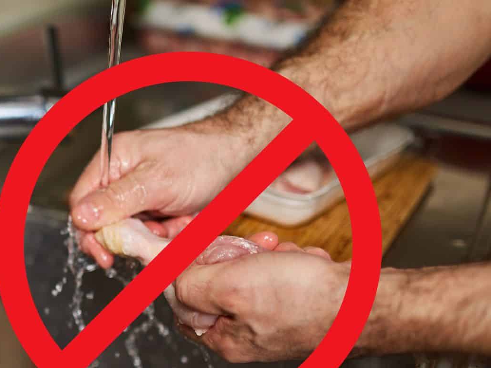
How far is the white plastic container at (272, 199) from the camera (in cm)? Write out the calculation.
Edges: (146, 126), (383, 171)
Real size ≈ 28.0 cm
Size in pixels = √((383 − 146)² + (171 − 126)²) = 241 px
Focal length ≈ 730 px
Depth = focal length × real size / size in pixels = 730 × 28.0 / 241 = 84.8 cm
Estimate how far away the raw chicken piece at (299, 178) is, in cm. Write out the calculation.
Edges: (276, 180), (324, 180)
Real size ≈ 5.2 cm
Size in pixels = 324 − 276 = 48 px
Depth = focal length × real size / size in pixels = 730 × 5.2 / 48 = 79.1 cm
